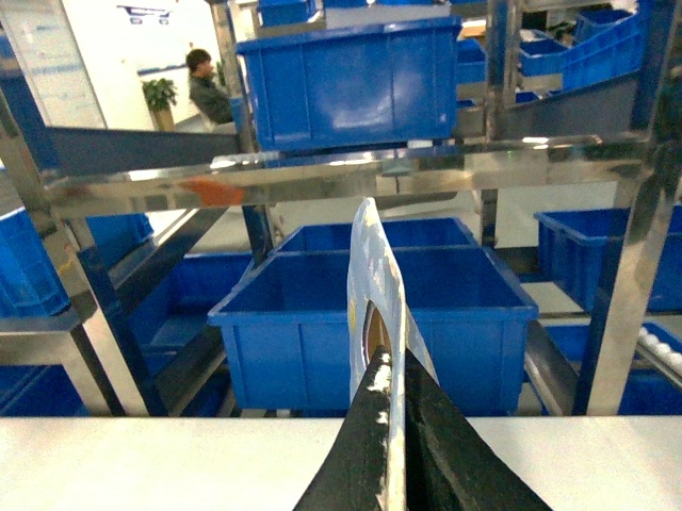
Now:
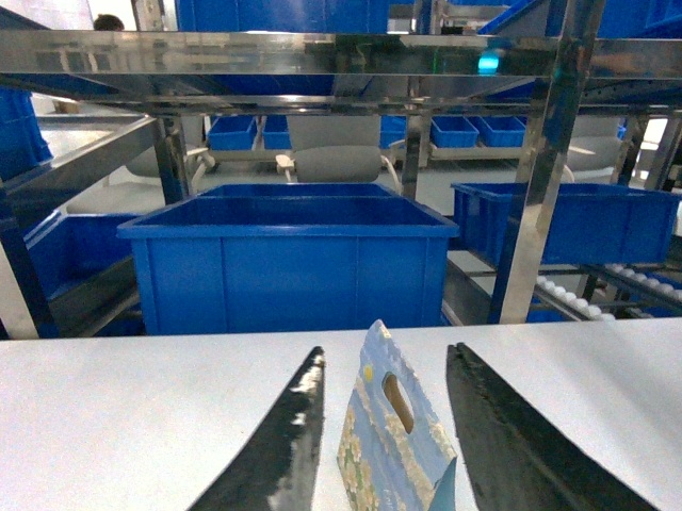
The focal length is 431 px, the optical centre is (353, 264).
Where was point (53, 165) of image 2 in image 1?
[154, 244]
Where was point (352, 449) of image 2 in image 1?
out of view
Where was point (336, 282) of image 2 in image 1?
hidden
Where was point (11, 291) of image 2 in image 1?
[124, 377]
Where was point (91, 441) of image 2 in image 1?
out of view
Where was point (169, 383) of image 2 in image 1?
[256, 475]
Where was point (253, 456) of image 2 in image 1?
on the gripper
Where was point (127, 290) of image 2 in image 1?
[219, 345]
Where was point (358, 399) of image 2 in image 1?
out of view
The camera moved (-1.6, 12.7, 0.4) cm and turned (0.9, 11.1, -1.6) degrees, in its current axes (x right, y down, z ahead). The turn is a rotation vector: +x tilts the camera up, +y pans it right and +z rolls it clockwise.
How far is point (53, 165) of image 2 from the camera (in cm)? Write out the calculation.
Same point in image 1: (154, 244)
Lens distortion: small
Without the rotation = (154, 244) rotated by (-0.9, -11.1, 1.6) degrees = (42, 241)
Shift in y = 241 - 165 = 76 px
Pixels from centre = 241 - 264 = -23 px
Depth = (focal length * move down - pixels from centre * move ahead) / shift = (431 * 12.7 - (-23) * 0.4) / 76 = (5473.7 - (-9.2)) / 76 = 5482.9 / 76 = 72.1 cm
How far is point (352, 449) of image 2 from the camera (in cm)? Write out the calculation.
Same point in image 1: out of view, so can't triangulate
Depth by eye ~ 34.6 cm
